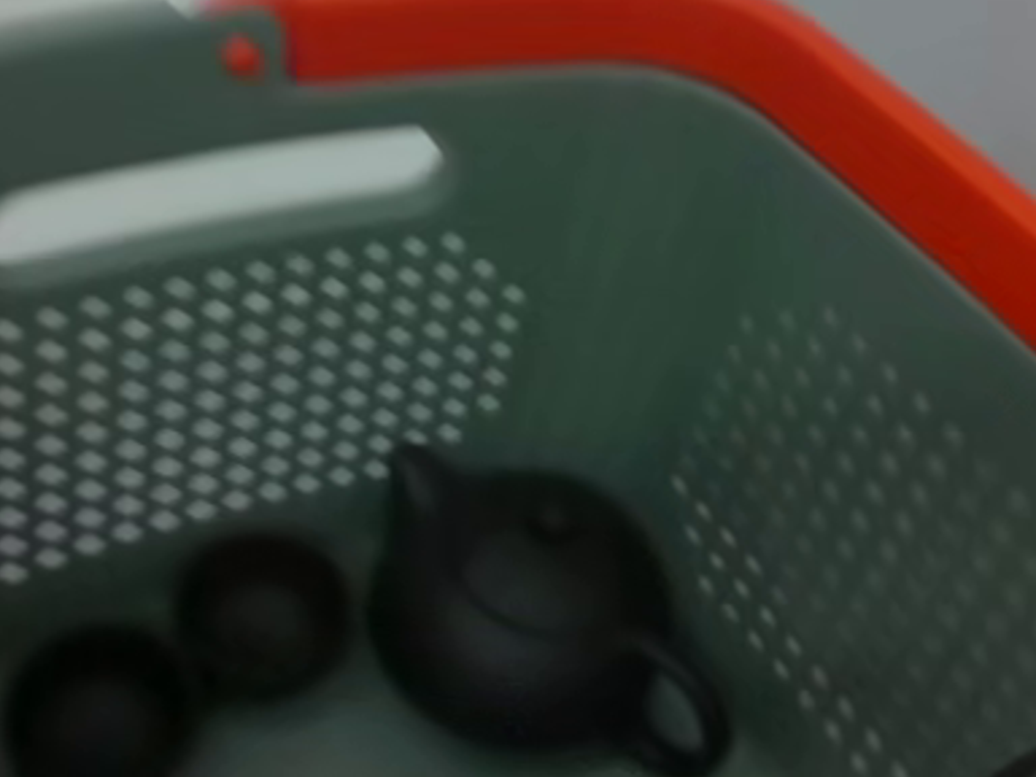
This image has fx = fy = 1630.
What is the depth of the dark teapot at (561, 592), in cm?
41.8
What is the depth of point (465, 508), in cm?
43.3
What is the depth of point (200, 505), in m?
0.441
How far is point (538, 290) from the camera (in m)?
0.446
